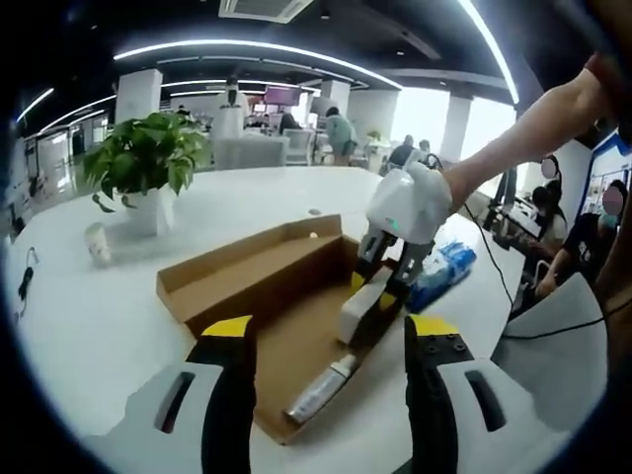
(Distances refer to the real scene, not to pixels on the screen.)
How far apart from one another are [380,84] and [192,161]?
6.546 metres

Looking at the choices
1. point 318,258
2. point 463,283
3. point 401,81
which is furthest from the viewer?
point 401,81

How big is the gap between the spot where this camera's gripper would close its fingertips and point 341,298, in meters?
0.235

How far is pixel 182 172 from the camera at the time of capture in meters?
0.369

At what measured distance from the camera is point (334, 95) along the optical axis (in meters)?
5.660

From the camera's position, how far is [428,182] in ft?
0.542

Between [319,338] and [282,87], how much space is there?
3.525 metres

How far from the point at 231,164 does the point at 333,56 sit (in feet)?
14.265

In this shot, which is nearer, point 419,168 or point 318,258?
point 419,168

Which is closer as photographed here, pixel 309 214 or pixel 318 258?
pixel 318 258

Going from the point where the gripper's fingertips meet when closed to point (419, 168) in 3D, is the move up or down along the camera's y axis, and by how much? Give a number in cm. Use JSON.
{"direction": "up", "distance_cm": 10.5}

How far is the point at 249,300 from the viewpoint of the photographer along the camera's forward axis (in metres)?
0.239

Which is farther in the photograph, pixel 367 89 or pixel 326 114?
pixel 367 89

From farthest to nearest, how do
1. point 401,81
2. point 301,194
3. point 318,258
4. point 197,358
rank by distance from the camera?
1. point 401,81
2. point 301,194
3. point 318,258
4. point 197,358

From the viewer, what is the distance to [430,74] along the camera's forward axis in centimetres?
329.2

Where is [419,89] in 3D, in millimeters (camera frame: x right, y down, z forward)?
(2525, -3736, 4274)

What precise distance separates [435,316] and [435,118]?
18.027 ft

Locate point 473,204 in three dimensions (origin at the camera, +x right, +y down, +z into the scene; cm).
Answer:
(172.2, -27.8, 197.3)

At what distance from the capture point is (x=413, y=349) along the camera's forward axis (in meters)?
0.081

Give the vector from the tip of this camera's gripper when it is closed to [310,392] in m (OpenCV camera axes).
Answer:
(-0.013, 0.128, 0.052)

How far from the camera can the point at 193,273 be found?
0.303 m

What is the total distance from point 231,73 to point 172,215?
6371 mm

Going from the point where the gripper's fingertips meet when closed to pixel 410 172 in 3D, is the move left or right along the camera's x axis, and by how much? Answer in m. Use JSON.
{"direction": "right", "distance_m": 0.081}

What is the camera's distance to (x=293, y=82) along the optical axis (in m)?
5.688

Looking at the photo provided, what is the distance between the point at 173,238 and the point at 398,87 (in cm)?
636.4

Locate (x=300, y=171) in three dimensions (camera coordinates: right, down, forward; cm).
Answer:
(-13.0, -31.0, 109.7)

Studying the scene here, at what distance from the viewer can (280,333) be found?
26.8 cm
